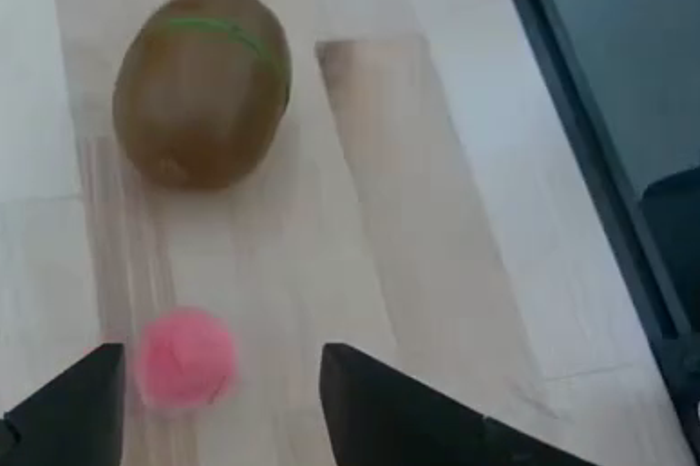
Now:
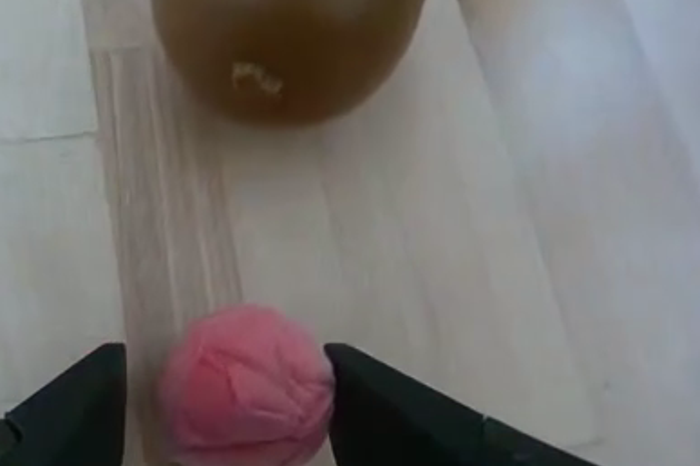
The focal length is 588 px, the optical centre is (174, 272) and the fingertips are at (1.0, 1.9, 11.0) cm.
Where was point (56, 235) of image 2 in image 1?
[56, 262]
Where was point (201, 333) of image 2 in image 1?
[157, 327]
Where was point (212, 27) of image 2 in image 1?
[147, 137]
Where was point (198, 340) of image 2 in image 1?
[154, 331]
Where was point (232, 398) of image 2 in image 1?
[179, 370]
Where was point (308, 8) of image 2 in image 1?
[200, 129]
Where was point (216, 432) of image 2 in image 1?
[167, 388]
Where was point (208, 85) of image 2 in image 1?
[147, 170]
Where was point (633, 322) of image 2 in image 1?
[435, 315]
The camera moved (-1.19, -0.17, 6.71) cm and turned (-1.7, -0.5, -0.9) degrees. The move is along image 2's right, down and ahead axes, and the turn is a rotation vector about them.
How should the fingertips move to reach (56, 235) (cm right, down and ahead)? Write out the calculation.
Match in image 1: (56, 262)
Lens distortion: small
Corrected for the turn = (56, 262) rotated by (1.7, 0.5, 0.9) degrees = (62, 243)
Disparity in y = 243 - 235 = 8 px, too small to triangulate
Estimated depth ≈ 11.9 cm
Right of the camera = (x - centre x) * depth / focal length = (56 - 174) * 11.9 / 588 = -2.4 cm
Down from the camera = (y - centre y) * depth / focal length = (235 - 272) * 11.9 / 588 = -0.7 cm
From the fingertips = (right, down, depth) - fingertips = (-2.4, -0.7, 11.9) - (1.0, 1.9, 11.0) = (-3.4, -2.6, 0.9) cm
Would the fingertips close on that exact spot? no
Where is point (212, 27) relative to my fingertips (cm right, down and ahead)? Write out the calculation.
Match in image 1: (147, 137)
Lens distortion: small
Corrected for the turn = (147, 137) rotated by (1.7, 0.5, 0.9) degrees = (154, 118)
Disparity in y = 118 - 27 = 91 px
Pixels from centre = 118 - 272 = -154 px
Depth = (focal length * move down - pixels from centre * move ahead) / disparity = (588 * (-0.17) - (-154) * 6.71) / 91 = (-99.96 - (-1033.34)) / 91 = 933.38 / 91 = 10.3 cm
Right of the camera = (x - centre x) * depth / focal length = (212 - 174) * 10.3 / 588 = 0.7 cm
Down from the camera = (y - centre y) * depth / focal length = (27 - 272) * 10.3 / 588 = -4.3 cm
From the fingertips = (right, down, depth) - fingertips = (0.7, -4.3, 10.3) - (1.0, 1.9, 11.0) = (-0.3, -6.2, -0.7) cm
Would the fingertips close on that exact spot? no
